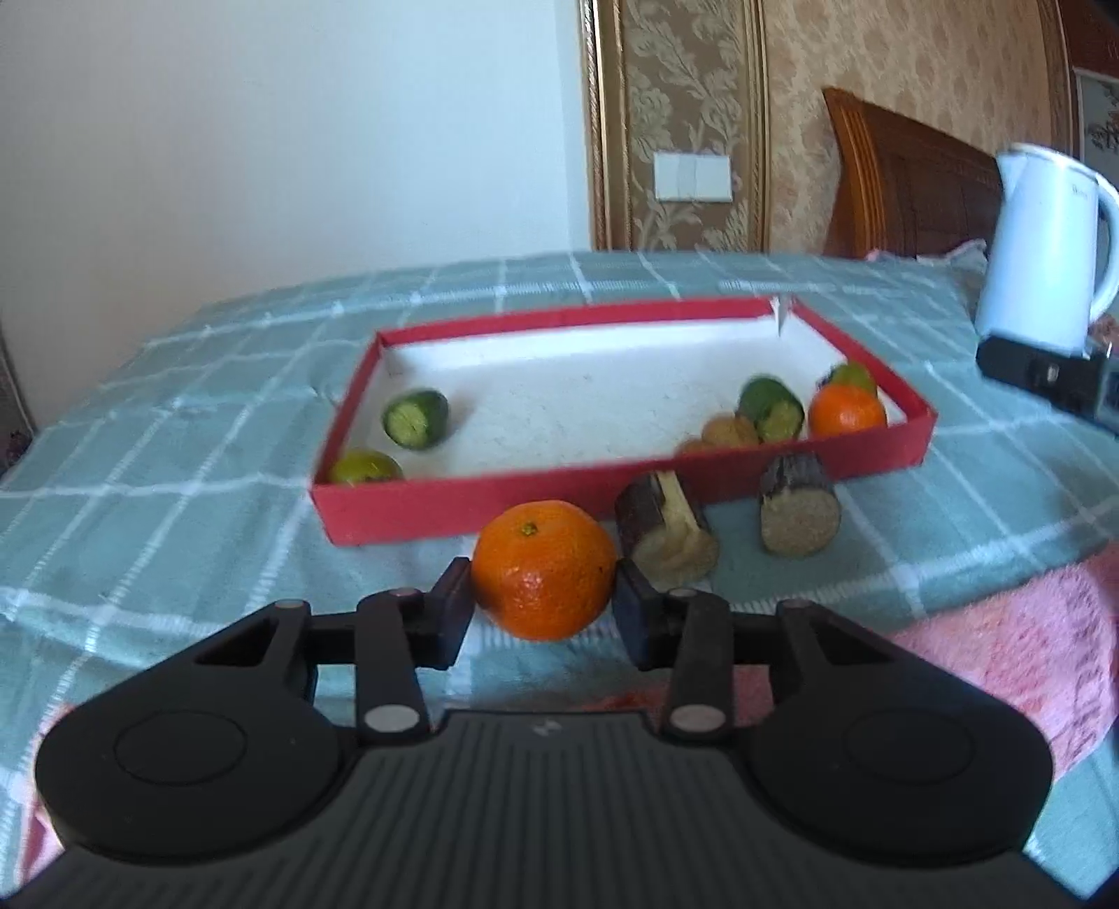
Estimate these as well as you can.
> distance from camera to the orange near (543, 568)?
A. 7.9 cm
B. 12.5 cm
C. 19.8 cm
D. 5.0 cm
B.
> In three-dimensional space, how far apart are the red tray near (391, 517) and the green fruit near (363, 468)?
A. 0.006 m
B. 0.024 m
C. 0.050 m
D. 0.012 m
B.
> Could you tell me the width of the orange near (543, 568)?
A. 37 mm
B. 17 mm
A.
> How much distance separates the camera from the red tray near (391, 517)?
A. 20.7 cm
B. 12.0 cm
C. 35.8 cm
A.
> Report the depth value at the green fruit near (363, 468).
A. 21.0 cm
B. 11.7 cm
A.
